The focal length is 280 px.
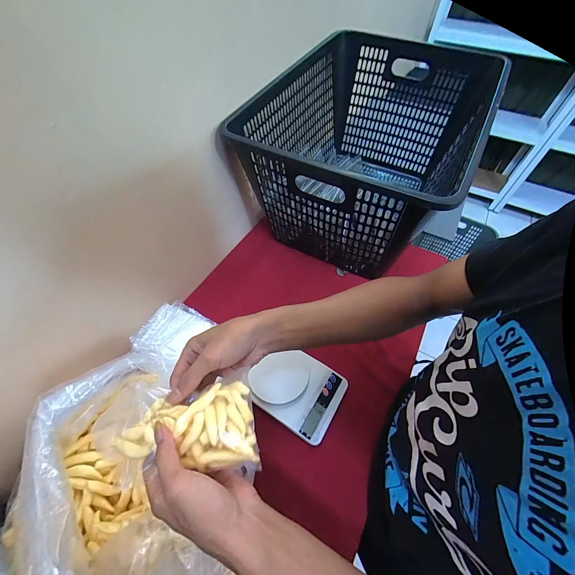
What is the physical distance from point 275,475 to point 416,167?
90.5cm

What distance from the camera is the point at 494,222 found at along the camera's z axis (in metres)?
2.24

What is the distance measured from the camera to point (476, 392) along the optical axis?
0.23 metres

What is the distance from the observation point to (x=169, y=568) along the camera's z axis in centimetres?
26.2

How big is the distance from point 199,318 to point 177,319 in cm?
4.1

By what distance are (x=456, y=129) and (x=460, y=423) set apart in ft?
2.77

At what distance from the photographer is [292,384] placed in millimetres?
503

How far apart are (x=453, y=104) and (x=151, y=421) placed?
975mm

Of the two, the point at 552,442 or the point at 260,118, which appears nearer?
the point at 552,442

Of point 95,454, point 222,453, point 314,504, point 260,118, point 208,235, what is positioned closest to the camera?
point 222,453

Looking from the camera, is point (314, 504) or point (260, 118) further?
point (260, 118)

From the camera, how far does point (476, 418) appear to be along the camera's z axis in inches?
8.87

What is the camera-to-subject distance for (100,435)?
14.49 inches

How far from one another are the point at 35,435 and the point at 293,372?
35.5 centimetres

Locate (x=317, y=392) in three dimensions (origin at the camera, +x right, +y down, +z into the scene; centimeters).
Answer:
(5.5, 19.1, 50.3)

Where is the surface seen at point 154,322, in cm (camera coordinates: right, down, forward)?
(-25.6, 6.7, 53.0)

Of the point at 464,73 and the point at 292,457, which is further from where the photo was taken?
the point at 464,73

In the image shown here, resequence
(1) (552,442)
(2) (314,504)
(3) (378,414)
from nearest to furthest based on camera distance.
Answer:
(1) (552,442) → (2) (314,504) → (3) (378,414)

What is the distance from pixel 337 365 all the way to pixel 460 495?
31.5cm

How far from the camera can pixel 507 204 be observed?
2.23 meters

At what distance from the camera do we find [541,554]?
160 millimetres

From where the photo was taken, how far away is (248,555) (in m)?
0.21

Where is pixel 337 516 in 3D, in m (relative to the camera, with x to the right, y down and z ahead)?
(0.077, 0.352, 0.424)
